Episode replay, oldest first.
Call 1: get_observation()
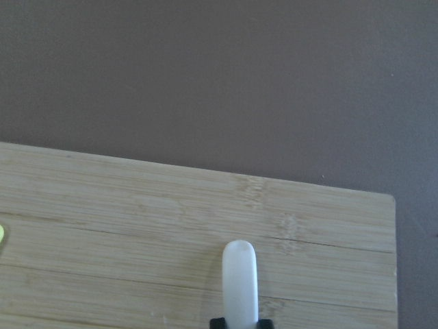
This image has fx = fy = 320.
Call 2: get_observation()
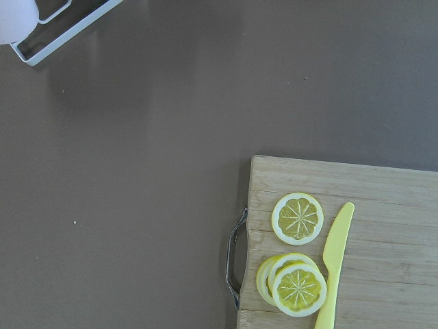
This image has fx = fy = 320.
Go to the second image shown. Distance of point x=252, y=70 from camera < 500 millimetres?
Yes
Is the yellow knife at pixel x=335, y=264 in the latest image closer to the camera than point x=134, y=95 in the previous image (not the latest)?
No
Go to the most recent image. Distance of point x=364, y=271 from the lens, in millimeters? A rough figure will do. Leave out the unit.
360
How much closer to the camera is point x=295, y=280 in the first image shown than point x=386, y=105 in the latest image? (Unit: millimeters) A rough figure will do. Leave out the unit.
213
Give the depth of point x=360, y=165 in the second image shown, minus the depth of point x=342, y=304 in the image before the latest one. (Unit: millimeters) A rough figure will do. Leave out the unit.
197
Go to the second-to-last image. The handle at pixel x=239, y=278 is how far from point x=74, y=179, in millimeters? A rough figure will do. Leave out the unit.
102
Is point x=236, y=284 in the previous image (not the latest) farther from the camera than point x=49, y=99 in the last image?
No
